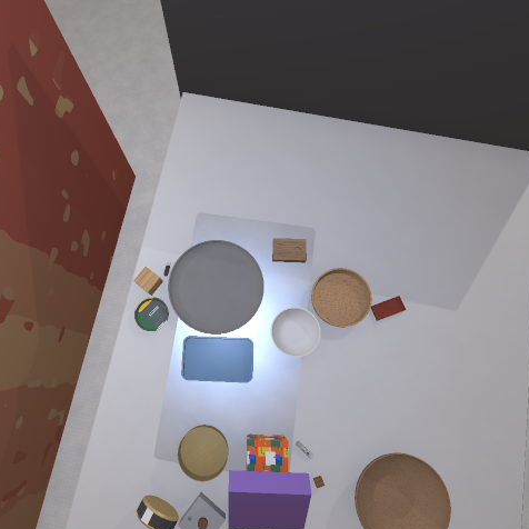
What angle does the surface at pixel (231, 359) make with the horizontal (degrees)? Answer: 0
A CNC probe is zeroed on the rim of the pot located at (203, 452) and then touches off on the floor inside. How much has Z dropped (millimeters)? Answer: 41
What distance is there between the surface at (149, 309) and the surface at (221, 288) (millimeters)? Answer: 181
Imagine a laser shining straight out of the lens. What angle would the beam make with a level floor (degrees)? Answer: 76
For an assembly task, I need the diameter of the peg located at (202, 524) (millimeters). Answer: 21
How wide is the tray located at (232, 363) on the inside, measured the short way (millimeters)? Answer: 92
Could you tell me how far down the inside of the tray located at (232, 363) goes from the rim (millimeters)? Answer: 17
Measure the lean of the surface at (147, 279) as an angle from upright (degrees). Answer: 90
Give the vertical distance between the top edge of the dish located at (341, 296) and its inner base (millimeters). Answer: 23
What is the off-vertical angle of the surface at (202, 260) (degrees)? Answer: 90
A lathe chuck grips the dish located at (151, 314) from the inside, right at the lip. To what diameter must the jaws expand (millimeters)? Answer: 76
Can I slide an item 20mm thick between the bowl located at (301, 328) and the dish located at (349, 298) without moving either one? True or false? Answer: false
